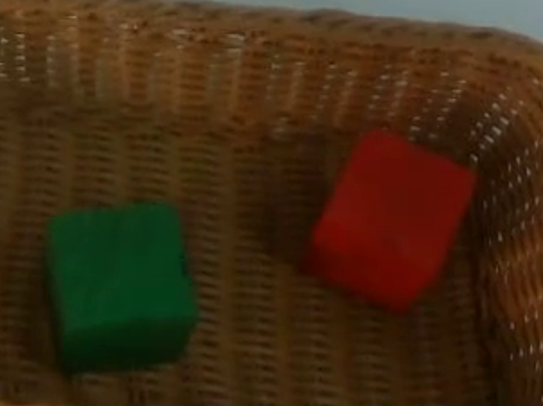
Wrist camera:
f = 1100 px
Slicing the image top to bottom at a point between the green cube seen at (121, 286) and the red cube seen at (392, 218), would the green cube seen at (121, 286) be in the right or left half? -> left
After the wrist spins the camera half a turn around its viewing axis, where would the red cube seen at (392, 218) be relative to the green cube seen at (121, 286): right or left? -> left
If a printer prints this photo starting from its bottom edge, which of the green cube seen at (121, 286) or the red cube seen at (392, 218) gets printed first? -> the green cube
